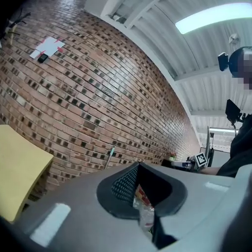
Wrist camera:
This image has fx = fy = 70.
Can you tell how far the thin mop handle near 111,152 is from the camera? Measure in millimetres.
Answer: Around 742 mm.
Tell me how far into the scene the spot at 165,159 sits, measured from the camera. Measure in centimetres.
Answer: Its depth is about 120.0 cm.
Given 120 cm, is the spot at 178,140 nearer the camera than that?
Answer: Nope
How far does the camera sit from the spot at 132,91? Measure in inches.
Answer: It's roughly 33.2 in from the lens.
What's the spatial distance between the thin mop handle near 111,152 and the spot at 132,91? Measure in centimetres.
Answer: ~72.2 cm
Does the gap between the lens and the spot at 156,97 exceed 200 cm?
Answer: Nope
